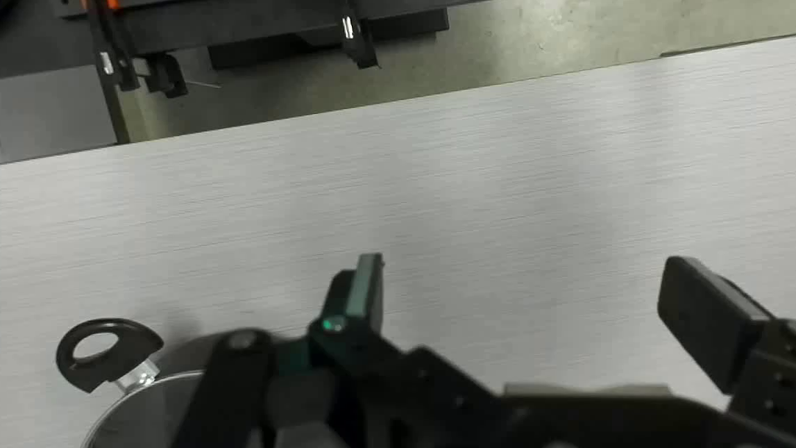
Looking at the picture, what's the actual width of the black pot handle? 5.7 centimeters
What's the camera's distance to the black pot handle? 43.5 centimeters
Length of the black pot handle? 8.0 centimeters
